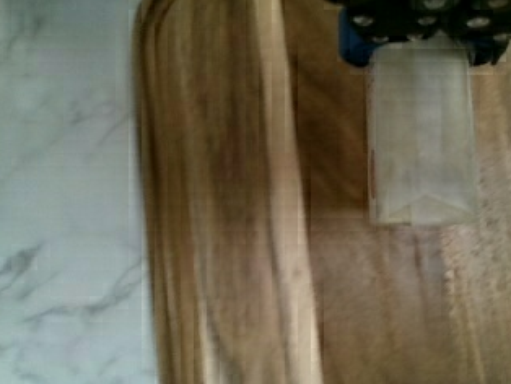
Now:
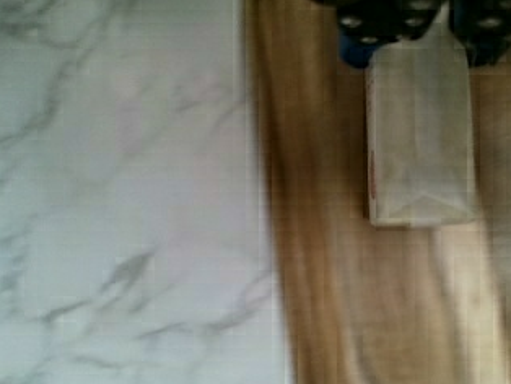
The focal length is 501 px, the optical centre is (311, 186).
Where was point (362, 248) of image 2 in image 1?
[217, 236]
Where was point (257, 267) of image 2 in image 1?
[133, 257]
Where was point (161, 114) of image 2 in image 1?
[56, 126]
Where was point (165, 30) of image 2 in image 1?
[63, 56]
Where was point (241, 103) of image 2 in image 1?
[126, 118]
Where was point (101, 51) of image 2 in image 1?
[5, 70]
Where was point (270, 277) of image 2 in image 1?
[141, 265]
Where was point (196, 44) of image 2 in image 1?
[89, 69]
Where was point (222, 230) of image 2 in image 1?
[104, 225]
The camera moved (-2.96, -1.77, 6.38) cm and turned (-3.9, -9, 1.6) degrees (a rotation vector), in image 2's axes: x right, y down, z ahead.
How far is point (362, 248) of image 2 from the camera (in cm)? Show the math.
Same point in image 1: (217, 236)
Lens distortion: small
Without the rotation = (217, 236) rotated by (3.9, 9, -1.6) degrees = (298, 203)
Shift in x = 298 − 362 = -64 px
Pixels from centre = 298 − 311 = -13 px
Depth = (focal length × move right − pixels from centre × move ahead) / shift = (501 × (-2.96) − (-13) × 6.38) / (-64) = (-1482.96 − (-82.94)) / (-64) = -1400.02 / (-64) = 21.9 cm
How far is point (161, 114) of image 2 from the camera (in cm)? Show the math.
Same point in image 1: (56, 126)
Lens distortion: small
Without the rotation = (56, 126) rotated by (3.9, 9, -1.6) degrees = (145, 102)
Shift in x = 145 − 161 = -16 px
Pixels from centre = 145 − 311 = -166 px
Depth = (focal length × move right − pixels from centre × move ahead) / shift = (501 × (-2.96) − (-166) × 6.38) / (-16) = (-1482.96 − (-1059.08)) / (-16) = -423.88 / (-16) = 26.5 cm
